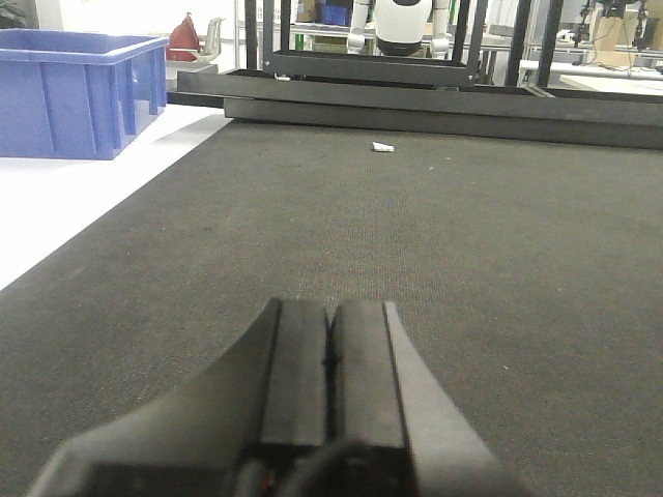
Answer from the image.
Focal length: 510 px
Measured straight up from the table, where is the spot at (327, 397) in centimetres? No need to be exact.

15

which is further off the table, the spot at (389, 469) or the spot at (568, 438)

spot at (389, 469)

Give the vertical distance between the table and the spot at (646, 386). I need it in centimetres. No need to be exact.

0

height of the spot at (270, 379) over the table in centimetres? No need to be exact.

15

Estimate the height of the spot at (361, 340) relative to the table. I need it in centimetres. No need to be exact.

15

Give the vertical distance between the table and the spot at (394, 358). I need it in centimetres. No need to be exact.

15

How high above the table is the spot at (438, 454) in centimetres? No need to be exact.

15

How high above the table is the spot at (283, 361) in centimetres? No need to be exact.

15

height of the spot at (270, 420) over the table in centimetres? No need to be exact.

15

